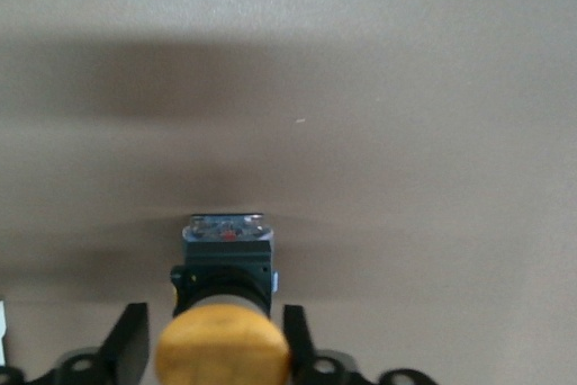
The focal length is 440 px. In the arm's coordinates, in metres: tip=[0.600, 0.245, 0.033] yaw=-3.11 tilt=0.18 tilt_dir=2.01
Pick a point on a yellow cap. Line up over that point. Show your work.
Yellow cap: pixel (223, 356)
Where the gripper would land: (218, 330)
Error right in the image ~ 0.002 m
Error up in the image ~ 0.021 m, after correcting for the viewing angle (in raw pixels, the point is below the landing spot)
Image right, in the arm's axes = (cos(yaw), sin(yaw)) = (cos(-3.11), sin(-3.11)) = (-1.000, -0.032)
Image up, in the arm's axes = (-sin(yaw), cos(yaw)) = (0.032, -1.000)
Move = error right * image right + error up * image up = 0.002 * (-1.000, -0.032) + 0.021 * (0.032, -1.000) = (-0.001, -0.021) m
New position = tip + move = (0.600, 0.245) + (-0.001, -0.021) = (0.599, 0.224) m
Distance to move = sqrt((-0.001)**2 + (-0.021)**2) = 0.021 m
Lined up before the move (within 0.02 m)? 0.021 >= 0.02, so no
